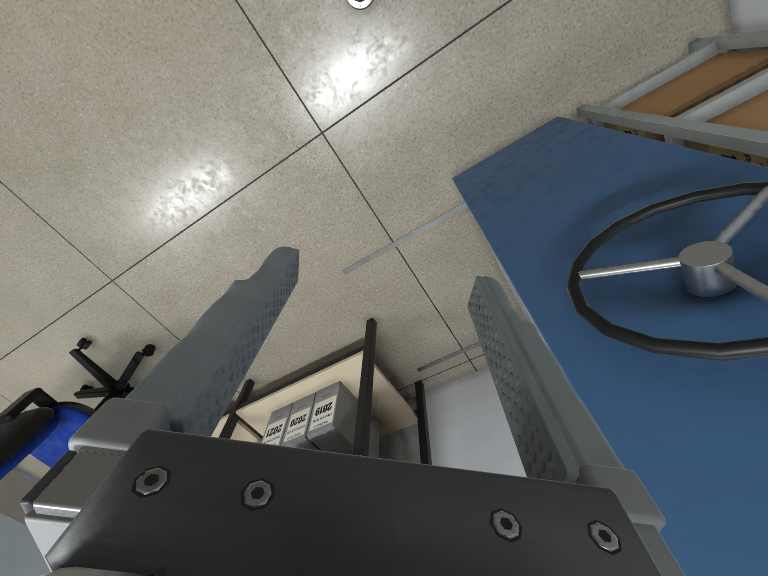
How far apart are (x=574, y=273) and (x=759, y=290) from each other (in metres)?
0.197

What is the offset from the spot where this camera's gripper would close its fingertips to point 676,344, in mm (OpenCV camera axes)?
(303, 63, 206)

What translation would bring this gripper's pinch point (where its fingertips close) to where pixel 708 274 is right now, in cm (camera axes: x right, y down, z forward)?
(38.8, -1.2, 26.4)

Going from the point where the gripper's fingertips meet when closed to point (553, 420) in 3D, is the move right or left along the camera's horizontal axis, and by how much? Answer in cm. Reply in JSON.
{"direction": "right", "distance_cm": 4.1}

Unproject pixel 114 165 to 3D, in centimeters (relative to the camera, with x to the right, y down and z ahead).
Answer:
(-107.3, -48.8, 143.4)

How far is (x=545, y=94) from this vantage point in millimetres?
1277

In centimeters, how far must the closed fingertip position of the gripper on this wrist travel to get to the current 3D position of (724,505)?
36.8

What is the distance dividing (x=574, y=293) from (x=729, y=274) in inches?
6.28

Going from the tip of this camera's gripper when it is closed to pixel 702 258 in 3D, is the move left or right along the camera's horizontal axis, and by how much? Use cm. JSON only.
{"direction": "right", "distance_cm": 38.6}

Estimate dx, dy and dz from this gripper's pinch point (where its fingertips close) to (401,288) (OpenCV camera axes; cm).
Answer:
(8.1, 0.7, 152.6)

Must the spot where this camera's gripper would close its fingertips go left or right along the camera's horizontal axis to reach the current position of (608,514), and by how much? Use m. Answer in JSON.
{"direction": "right", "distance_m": 0.035}

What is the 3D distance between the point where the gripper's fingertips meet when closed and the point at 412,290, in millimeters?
1536

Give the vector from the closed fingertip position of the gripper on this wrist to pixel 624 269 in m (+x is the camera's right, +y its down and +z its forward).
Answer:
(0.331, -0.021, 0.328)

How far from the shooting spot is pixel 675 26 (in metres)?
1.171

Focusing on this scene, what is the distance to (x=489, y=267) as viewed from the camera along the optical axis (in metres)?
1.629

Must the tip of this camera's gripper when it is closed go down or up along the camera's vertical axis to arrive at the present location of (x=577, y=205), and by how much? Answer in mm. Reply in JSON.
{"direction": "up", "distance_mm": 173}

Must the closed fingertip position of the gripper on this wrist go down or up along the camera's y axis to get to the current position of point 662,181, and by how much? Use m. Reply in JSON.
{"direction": "up", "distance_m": 0.196}

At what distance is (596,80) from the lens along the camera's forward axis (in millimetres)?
1252

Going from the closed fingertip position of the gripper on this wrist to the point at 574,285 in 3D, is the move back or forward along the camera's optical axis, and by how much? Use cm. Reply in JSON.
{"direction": "forward", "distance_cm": 35.2}

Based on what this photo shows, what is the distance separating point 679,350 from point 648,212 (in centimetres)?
28.2
